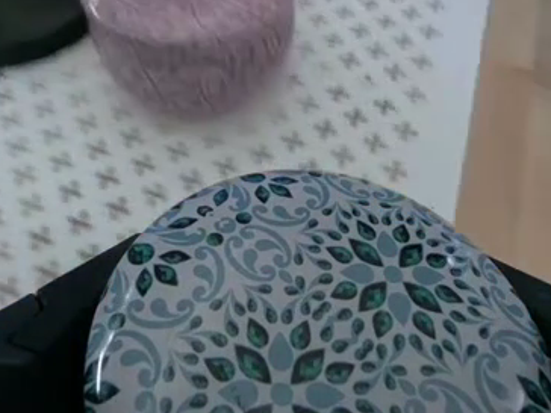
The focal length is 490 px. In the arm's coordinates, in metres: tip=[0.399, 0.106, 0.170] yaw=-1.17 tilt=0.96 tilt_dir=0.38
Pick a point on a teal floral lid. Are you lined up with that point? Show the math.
Teal floral lid: pixel (306, 310)
Going straight down, the gripper lands at: (287, 256)
Gap right in the image: about -0.002 m
Gap up in the image: about -0.025 m
Image right, in the arm's axes = (cos(yaw), sin(yaw)) = (cos(-1.17), sin(-1.17)) = (0.390, -0.921)
Image up, in the arm's axes = (-sin(yaw), cos(yaw)) = (0.921, 0.390)
Move = gap right * image right + gap up * image up = -0.002 * (0.390, -0.921) + (-0.025) * (0.921, 0.390) = (-0.024, -0.008) m
Target = tip + move = (0.399, 0.106) + (-0.024, -0.008) = (0.375, 0.098) m
Distance to move = sqrt((-0.024)^2 + (-0.008)^2) = 0.025 m
Lined up (within 0.02 m)? 0.025 >= 0.02, so no
